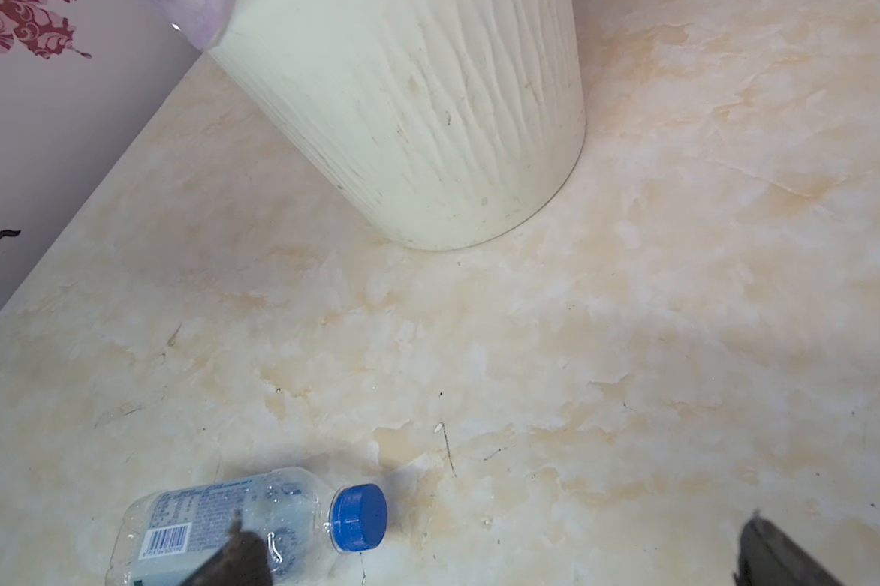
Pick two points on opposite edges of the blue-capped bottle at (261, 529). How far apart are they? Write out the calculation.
Actual size ~ 16.3 cm
Endpoints: (115, 544), (387, 518)
Apparent size = sqrt((387 - 115)**2 + (544 - 518)**2) = 273 px
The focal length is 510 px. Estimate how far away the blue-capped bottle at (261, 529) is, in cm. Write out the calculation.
Depth = focal length * actual size / apparent size = 510 * 16.3 / 273 = 30.5 cm
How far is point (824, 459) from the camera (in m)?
0.260
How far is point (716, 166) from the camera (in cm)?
36.9
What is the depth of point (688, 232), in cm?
35.0
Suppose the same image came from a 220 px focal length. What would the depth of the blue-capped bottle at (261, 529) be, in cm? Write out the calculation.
Depth = focal length * actual size / apparent size = 220 * 16.3 / 273 = 13.1 cm
